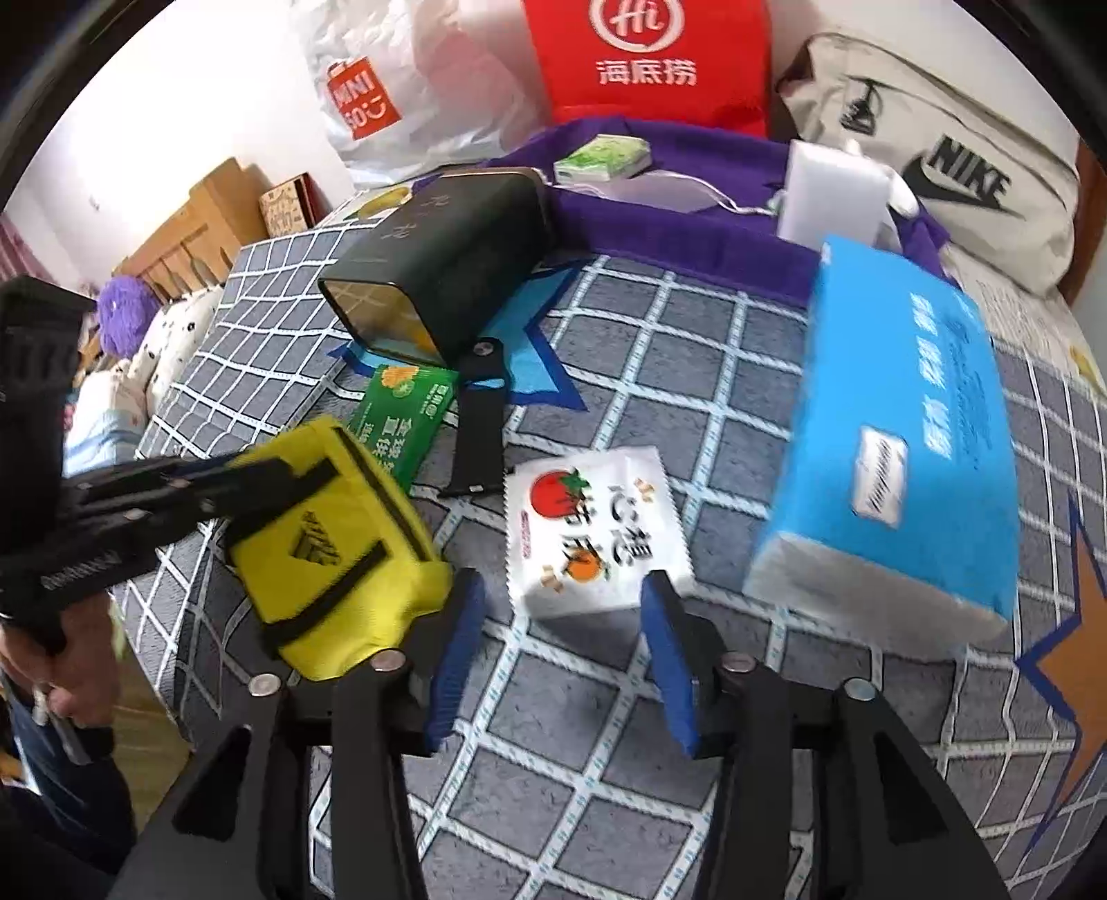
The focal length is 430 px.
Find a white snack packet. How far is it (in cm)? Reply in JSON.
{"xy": [594, 525], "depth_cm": 15.0}
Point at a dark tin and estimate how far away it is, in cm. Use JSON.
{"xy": [443, 271], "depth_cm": 17.7}
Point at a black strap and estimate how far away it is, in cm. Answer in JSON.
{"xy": [478, 430], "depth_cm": 18.6}
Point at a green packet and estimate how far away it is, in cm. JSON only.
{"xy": [401, 415], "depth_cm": 19.5}
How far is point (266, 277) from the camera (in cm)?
33.7
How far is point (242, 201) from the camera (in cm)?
56.9
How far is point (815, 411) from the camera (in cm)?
10.4
